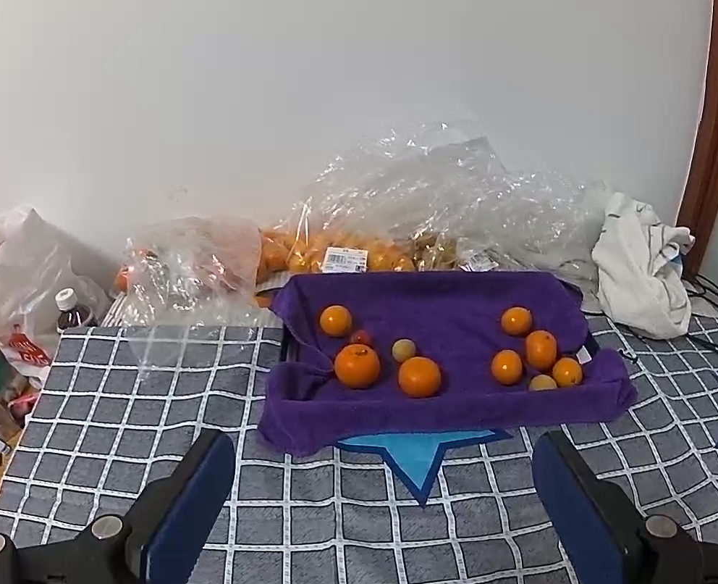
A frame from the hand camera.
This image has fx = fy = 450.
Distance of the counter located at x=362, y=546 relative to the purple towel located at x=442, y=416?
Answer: 13.4 centimeters
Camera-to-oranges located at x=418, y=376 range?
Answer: 39.8 centimeters
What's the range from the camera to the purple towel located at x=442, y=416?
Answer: 36.7 centimeters
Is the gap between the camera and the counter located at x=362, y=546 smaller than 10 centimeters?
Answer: No
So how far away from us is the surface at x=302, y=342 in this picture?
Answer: 44.1 centimeters
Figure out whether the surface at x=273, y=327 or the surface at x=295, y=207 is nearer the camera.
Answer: The surface at x=273, y=327
